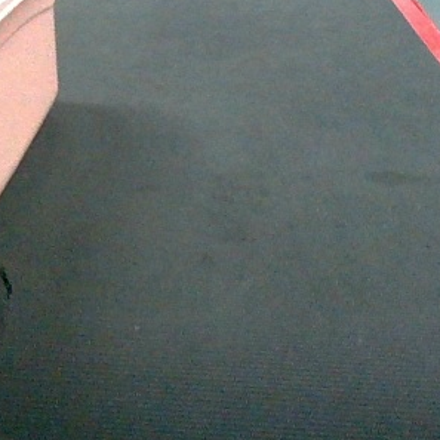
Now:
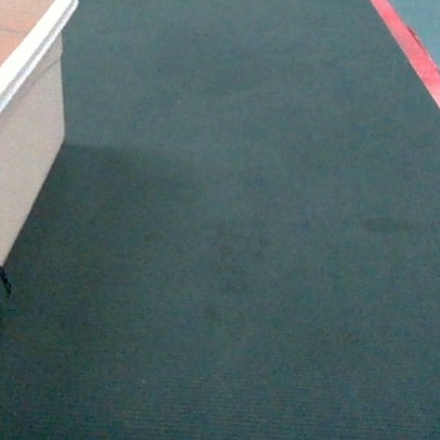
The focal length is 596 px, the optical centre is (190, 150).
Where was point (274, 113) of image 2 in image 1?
[275, 75]
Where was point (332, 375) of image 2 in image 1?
[338, 321]
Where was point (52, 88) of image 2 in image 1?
[43, 41]
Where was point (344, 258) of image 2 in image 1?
[349, 209]
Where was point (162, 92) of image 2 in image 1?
[158, 56]
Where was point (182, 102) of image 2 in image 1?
[180, 66]
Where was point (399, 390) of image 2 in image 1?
[409, 335]
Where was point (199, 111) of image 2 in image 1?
[197, 74]
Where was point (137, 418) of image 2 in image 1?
[129, 363]
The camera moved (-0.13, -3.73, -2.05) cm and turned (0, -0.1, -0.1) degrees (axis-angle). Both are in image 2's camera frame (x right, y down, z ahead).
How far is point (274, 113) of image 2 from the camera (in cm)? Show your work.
In image 1: (275, 75)
Lens distortion: small
Without the rotation = (275, 75) rotated by (0, 0.1, 0.1) degrees = (276, 75)
Parallax in y = 75 - 113 = -38 px
Pixels from centre = 75 - 150 = -75 px
Depth = (focal length · move down - pixels from centre · move ahead) / parallax = (596 · (-3.73) - (-75) · (-2.05)) / (-38) = (-2223.08 - 153.75) / (-38) = -2376.83 / (-38) = 62.5 cm
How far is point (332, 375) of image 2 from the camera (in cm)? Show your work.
In image 1: (338, 321)
Lens distortion: small
Without the rotation = (338, 321) rotated by (0, 0.1, 0.1) degrees = (339, 321)
Parallax in y = 321 - 375 = -54 px
Pixels from centre = 321 - 150 = 171 px
Depth = (focal length · move down - pixels from centre · move ahead) / parallax = (596 · (-3.73) - 171 · (-2.05)) / (-54) = (-2223.08 - (-350.55)) / (-54) = -1872.53 / (-54) = 34.7 cm
